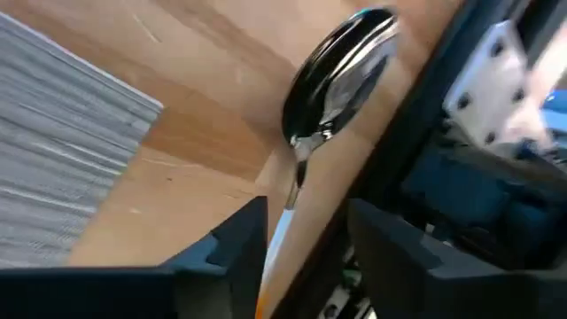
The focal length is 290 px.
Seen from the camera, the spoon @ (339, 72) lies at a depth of 4.3 in.
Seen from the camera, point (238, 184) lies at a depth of 5.4 in.
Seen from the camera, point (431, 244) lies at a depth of 2.7 in.
